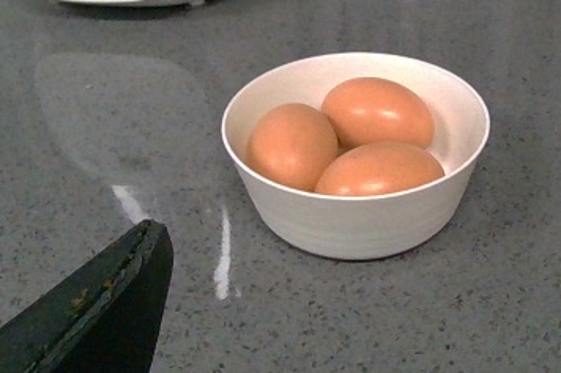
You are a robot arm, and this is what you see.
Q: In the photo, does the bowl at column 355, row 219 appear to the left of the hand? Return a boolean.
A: True
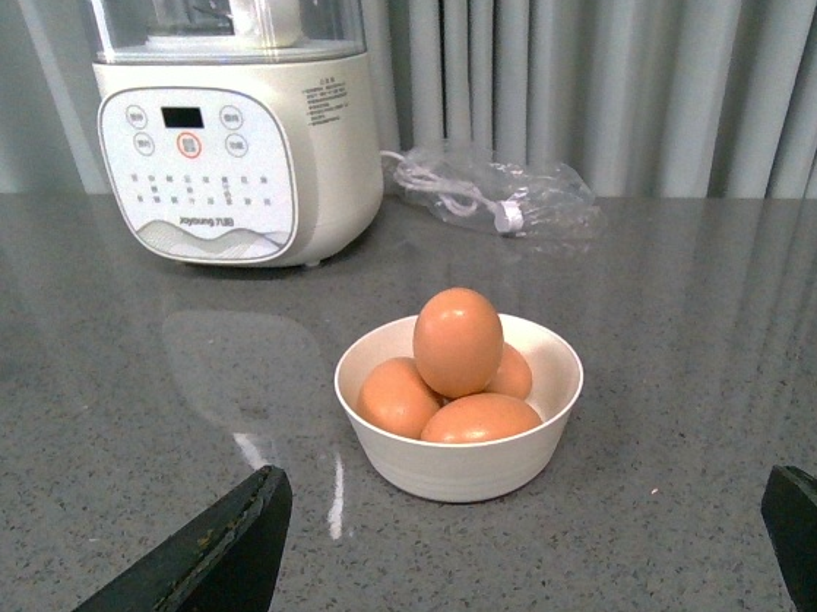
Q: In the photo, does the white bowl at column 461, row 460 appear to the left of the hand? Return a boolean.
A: True
